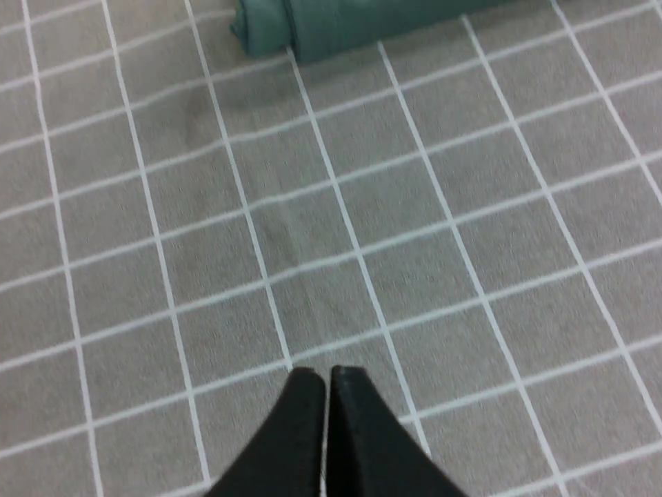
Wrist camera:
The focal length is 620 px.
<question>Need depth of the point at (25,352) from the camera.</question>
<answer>30.2 centimetres</answer>
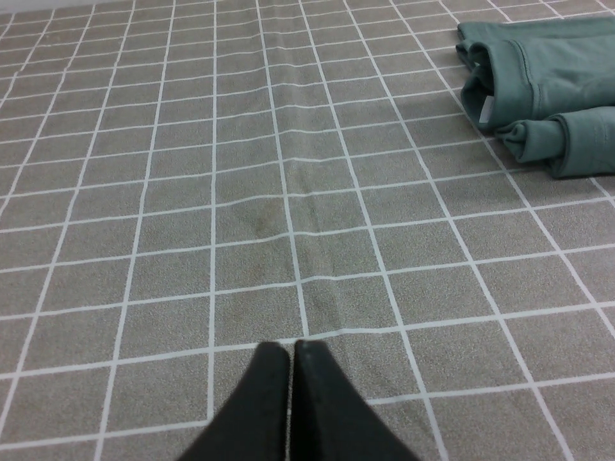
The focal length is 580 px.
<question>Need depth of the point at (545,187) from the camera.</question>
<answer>37.1 centimetres</answer>
